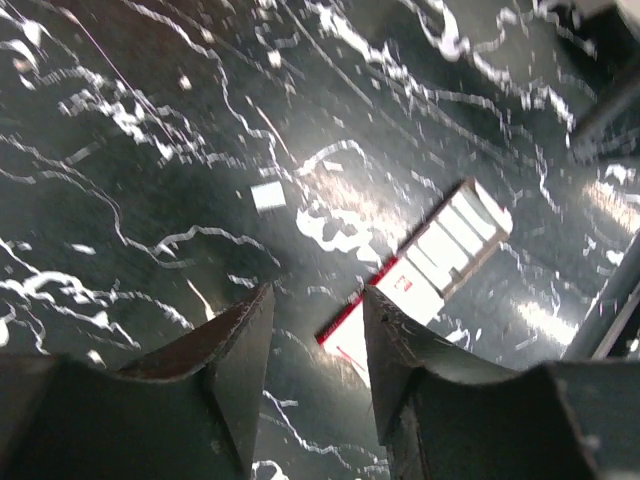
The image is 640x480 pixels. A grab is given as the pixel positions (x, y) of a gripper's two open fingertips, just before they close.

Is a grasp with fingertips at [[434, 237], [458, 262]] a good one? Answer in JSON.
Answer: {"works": false, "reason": "too_narrow"}

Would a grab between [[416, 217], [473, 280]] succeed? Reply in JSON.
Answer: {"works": true}

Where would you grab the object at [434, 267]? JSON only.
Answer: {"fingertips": [[411, 213], [479, 284]]}

